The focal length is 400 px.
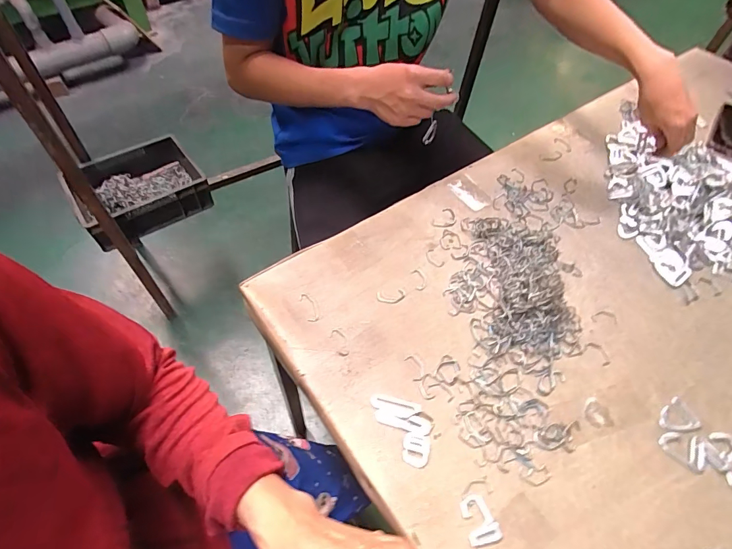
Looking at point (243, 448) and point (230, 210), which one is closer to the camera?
point (243, 448)

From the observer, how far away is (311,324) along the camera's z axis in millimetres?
505

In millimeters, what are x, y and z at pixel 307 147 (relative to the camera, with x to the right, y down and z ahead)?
(-116, -245, 778)

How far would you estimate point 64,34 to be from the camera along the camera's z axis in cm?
196.6

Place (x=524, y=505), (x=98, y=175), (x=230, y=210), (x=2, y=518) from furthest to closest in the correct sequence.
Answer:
(x=230, y=210), (x=98, y=175), (x=524, y=505), (x=2, y=518)

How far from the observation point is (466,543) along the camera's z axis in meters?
0.381

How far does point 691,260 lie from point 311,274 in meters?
0.571

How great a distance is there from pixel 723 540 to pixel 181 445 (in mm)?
522

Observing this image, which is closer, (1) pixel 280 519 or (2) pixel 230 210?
(1) pixel 280 519

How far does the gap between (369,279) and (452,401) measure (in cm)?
19.2

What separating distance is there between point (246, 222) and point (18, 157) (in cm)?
98.5

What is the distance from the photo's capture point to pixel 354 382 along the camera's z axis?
464mm

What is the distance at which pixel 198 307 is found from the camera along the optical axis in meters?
1.418

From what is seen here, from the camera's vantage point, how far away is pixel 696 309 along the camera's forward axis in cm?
57.0

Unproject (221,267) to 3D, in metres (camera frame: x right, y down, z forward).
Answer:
(-0.581, -0.027, 1.578)

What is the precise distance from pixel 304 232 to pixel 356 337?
31.8 cm

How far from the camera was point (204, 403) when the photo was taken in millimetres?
326

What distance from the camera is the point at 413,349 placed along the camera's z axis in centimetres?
49.2

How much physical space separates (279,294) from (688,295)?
575 mm

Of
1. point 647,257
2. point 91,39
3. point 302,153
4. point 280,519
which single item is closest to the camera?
point 280,519

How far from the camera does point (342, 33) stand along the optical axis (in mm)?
693

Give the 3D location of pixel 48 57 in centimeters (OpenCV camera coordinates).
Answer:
(-162.2, -110.5, 200.3)

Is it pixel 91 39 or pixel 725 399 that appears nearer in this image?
pixel 725 399
